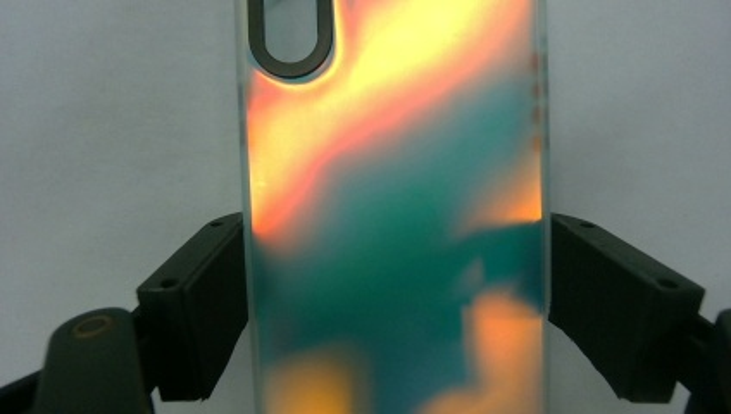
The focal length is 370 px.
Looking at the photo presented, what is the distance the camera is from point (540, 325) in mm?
85

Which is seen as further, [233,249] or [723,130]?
[723,130]

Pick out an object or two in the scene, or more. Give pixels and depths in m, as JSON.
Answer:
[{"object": "phone", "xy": [397, 173], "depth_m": 0.082}]

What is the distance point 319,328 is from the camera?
8.4 centimetres

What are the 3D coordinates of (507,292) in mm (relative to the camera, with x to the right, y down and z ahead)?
(33, 19, 84)

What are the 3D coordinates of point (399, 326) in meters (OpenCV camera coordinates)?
(0.008, 0.027, 0.084)

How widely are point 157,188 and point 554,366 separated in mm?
113

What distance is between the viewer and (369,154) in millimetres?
82

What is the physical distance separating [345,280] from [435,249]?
21 millimetres

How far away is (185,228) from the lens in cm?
10.3

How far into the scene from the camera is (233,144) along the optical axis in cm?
9.0

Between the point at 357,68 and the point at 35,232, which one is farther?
the point at 35,232

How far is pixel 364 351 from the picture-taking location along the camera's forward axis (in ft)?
0.28

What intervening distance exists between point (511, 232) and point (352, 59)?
2.04 inches

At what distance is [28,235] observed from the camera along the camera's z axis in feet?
0.34

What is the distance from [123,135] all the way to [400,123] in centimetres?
7.7

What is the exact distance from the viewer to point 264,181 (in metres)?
0.08
